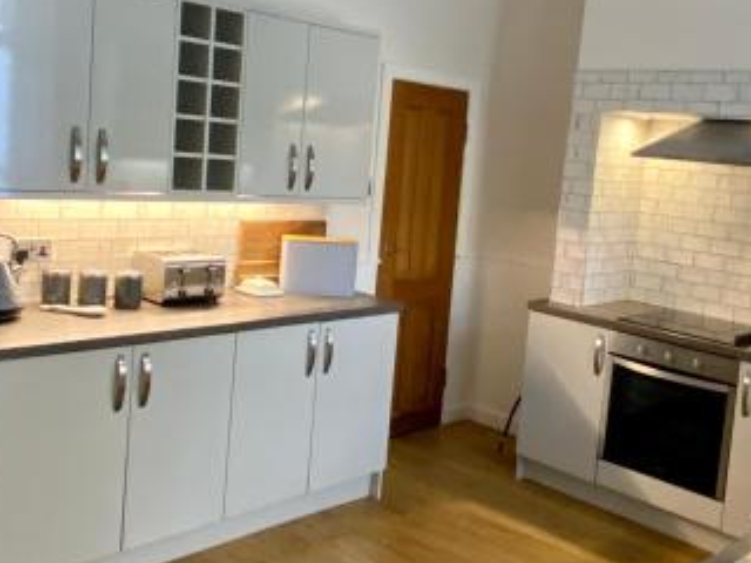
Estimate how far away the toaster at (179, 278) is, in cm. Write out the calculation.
Endpoints: (132, 266), (226, 271)
Real span ≈ 38.4 cm
Apparent span = √((226 − 132)² + (271 − 266)²) = 94 px
Focal length ≈ 890 px
Distance = focal length × real span / apparent span = 890 × 38.4 / 94 = 363.6 cm
